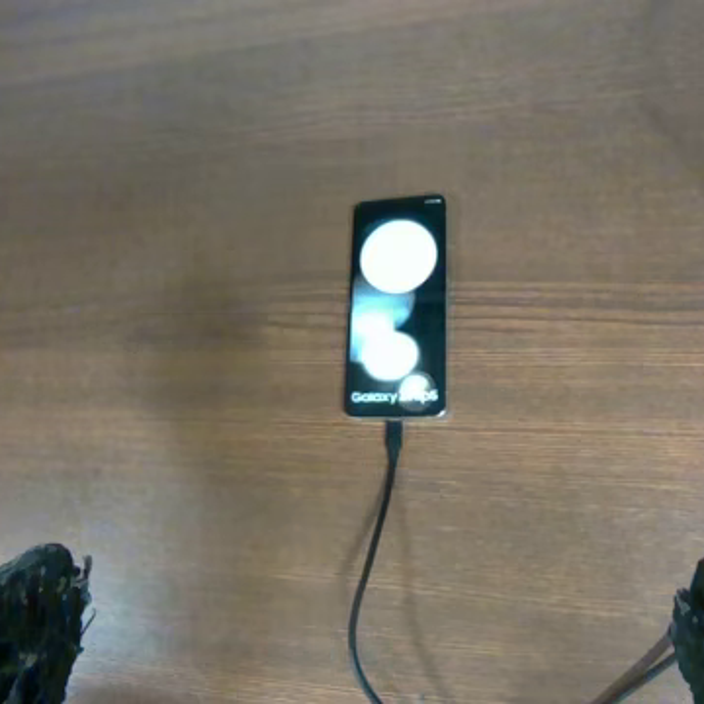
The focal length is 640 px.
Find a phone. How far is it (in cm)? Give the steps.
Location: (399, 280)
Endpoints: (351, 306), (446, 306)
Size in the image = 446 - 351 = 95 px
Real size ~ 7.0 cm
Depth = focal length * real size / size in the image = 640 * 7.0 / 95 = 47.2 cm
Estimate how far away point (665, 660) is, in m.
0.355
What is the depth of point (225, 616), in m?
0.422
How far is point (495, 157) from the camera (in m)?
0.477
